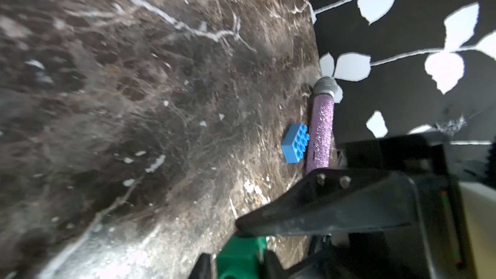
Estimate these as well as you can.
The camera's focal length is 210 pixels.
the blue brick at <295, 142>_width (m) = 0.039
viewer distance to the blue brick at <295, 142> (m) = 0.319
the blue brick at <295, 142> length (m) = 0.068
